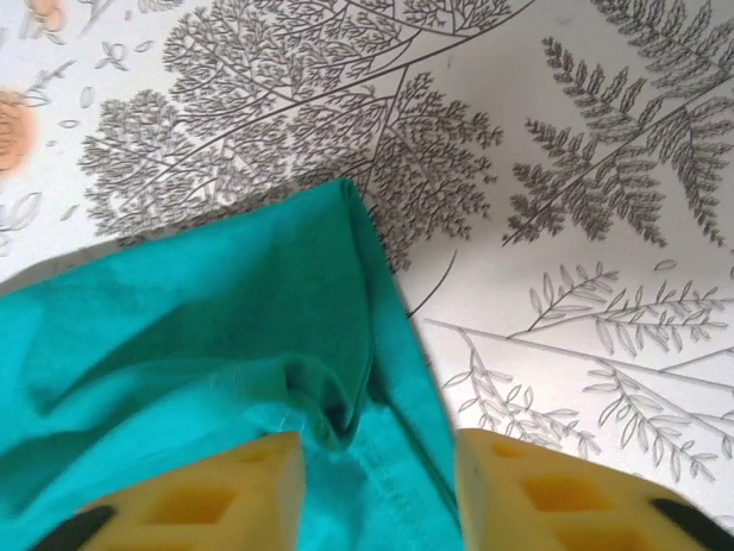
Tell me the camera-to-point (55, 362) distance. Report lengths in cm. Around 16.6 cm.
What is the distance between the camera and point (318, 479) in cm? Around 14.2 cm.
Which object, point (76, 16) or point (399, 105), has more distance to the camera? Point (76, 16).
